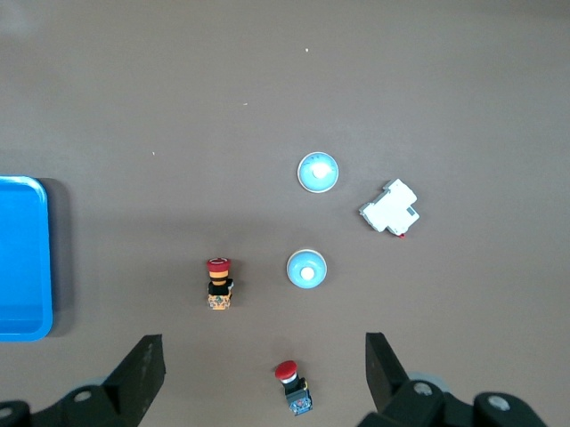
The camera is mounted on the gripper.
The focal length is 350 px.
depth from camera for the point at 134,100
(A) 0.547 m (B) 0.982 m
A
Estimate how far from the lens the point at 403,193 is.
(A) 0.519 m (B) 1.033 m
A
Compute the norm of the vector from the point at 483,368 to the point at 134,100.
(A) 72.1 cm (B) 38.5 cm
A
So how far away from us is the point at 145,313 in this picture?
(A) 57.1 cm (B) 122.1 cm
A
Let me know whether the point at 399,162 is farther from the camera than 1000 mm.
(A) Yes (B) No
B
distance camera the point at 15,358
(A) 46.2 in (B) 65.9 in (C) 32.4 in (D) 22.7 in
D
